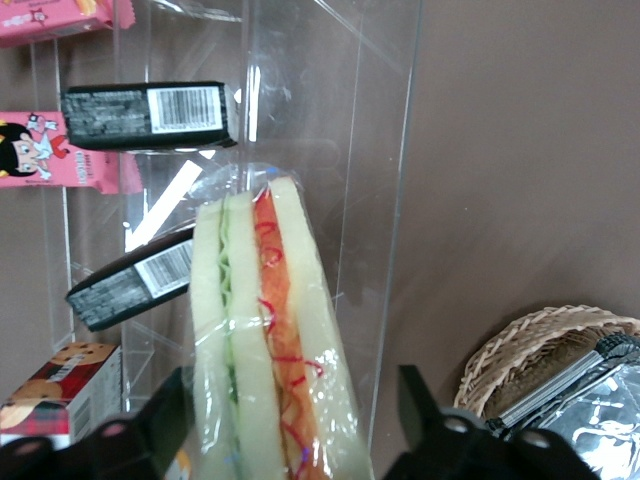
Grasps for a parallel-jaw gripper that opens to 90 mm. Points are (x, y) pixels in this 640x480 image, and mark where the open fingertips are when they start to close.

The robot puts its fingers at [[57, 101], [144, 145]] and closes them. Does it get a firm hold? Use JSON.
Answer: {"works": false, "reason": "finger_hits_object"}

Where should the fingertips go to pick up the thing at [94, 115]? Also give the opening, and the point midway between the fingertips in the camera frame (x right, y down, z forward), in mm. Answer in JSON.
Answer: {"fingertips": [[163, 70], [172, 171]], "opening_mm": 52, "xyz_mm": [-83, -63, 204]}

